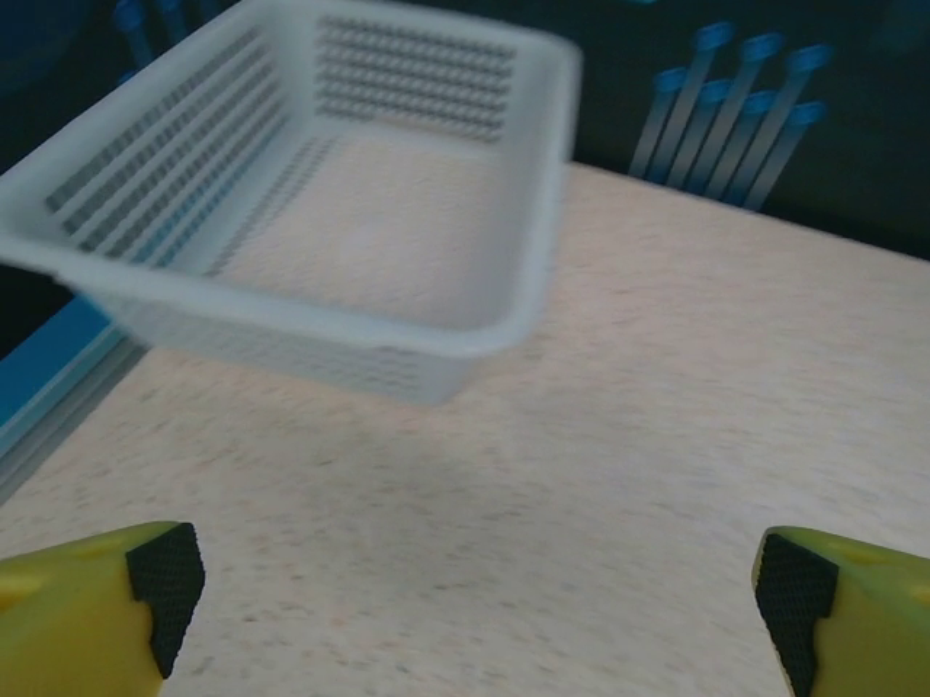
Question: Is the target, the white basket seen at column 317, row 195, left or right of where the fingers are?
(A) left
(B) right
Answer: (A)

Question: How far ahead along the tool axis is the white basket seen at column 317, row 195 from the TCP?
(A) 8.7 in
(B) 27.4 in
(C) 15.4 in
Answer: (C)

